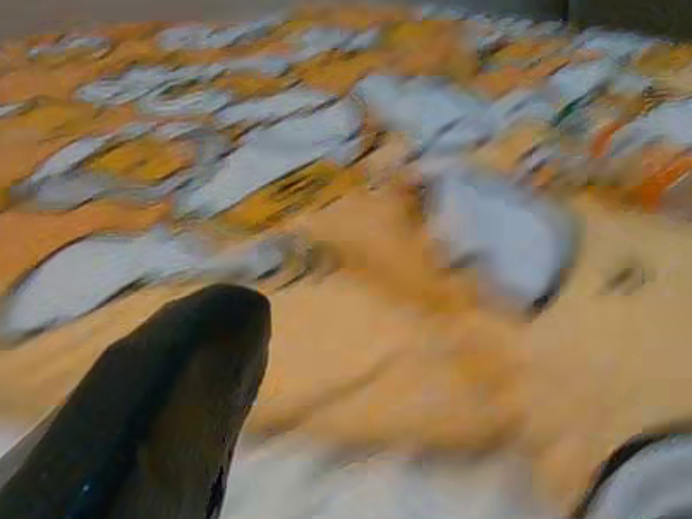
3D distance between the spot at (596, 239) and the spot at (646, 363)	9 centimeters
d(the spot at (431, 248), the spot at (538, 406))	11 centimeters
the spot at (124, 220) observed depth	54 centimeters
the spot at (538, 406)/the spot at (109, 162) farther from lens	the spot at (109, 162)
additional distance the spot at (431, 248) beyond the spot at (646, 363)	8 centimeters
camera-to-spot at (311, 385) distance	33 centimeters
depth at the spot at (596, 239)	35 centimeters
